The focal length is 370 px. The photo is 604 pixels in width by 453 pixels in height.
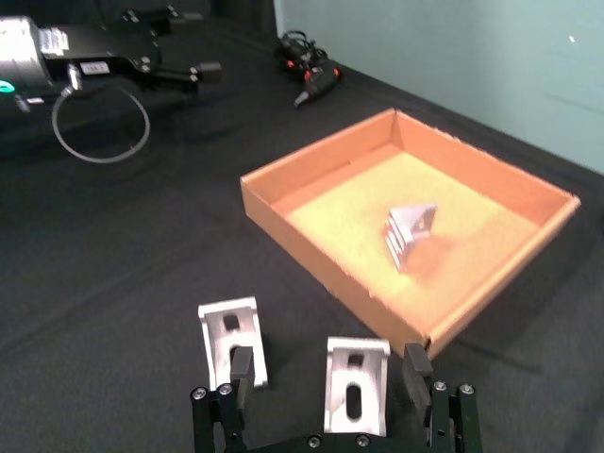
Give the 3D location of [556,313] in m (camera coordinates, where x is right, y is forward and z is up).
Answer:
(0.189, 0.274, -0.064)

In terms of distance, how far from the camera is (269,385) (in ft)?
0.771

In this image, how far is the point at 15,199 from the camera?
0.360m

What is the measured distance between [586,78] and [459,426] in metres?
0.689

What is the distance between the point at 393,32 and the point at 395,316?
783 mm

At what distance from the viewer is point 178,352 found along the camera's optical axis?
0.251 meters

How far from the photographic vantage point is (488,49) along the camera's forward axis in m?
0.683

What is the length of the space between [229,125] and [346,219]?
213 mm

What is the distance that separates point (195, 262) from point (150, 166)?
0.154 m

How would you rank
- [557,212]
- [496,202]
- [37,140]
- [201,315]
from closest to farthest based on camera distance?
1. [201,315]
2. [557,212]
3. [496,202]
4. [37,140]

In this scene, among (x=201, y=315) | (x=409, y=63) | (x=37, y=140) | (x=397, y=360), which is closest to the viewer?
(x=201, y=315)

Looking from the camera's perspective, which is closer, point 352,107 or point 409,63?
point 352,107

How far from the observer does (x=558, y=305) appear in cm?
27.8

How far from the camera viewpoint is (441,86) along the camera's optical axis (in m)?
0.794

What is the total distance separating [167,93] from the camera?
52.2 cm

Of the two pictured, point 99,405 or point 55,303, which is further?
point 55,303

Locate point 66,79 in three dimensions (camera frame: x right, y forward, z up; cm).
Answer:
(-21.0, 32.9, 13.2)

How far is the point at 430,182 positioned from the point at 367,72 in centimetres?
65.0

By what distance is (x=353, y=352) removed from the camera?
0.708 feet

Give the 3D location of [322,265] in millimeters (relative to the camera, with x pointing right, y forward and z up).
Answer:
(15, 278, -29)

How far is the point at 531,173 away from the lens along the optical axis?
39.7 centimetres

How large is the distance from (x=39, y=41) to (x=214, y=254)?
0.762 feet

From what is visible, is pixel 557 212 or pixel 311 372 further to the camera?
pixel 557 212
